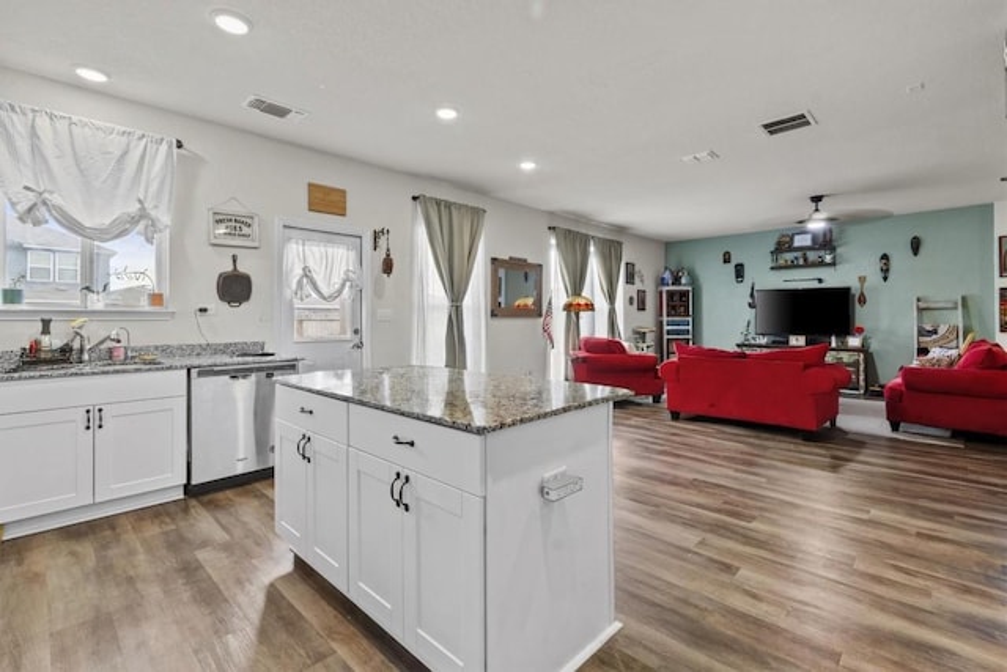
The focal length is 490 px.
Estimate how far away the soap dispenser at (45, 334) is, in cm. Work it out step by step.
Edges: (45, 317), (45, 350)
True span ~ 20.8 cm
Apparent span = 350 - 317 = 33 px
Distance = focal length * true span / apparent span = 490 * 20.8 / 33 = 308.8 cm
